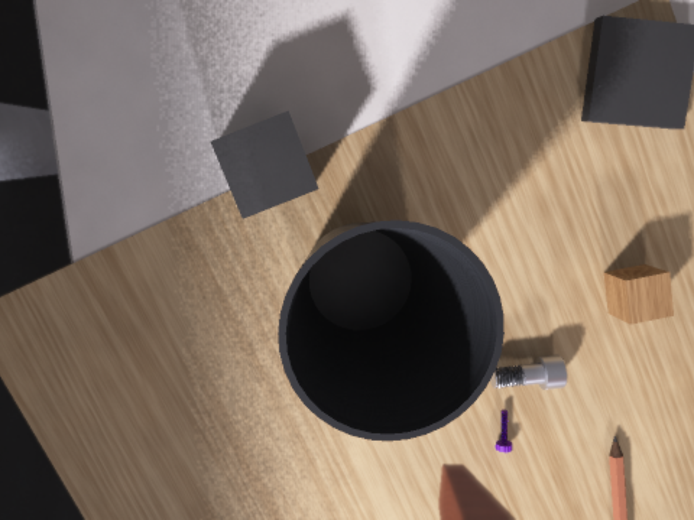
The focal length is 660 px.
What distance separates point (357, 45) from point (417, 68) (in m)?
0.03

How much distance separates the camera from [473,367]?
0.27 metres

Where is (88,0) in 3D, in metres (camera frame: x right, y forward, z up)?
(-0.129, 0.328, 0.129)

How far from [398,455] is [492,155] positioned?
0.18 meters

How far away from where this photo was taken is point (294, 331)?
28.0 cm

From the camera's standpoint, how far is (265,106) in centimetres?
34.4

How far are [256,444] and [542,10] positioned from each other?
28.2 cm

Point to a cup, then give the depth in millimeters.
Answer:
(391, 330), 355 millimeters

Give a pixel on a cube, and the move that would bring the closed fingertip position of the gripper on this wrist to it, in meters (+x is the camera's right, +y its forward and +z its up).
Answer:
(265, 165), offset (-0.014, 0.207, 0.079)

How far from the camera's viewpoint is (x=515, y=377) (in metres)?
0.37

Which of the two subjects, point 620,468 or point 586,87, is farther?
point 620,468

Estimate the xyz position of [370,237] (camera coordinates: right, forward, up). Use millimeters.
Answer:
(13, 357, 12)

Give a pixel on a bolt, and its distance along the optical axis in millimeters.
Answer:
[534,374], 368 millimeters

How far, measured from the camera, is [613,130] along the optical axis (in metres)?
0.36

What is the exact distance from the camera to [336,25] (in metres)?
0.34

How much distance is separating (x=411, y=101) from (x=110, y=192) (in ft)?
0.54

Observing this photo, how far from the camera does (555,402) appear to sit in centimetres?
38.8

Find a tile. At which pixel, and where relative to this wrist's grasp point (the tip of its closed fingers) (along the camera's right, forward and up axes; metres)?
[639,72], offset (0.178, 0.247, 0.132)

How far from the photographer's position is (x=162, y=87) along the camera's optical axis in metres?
0.34
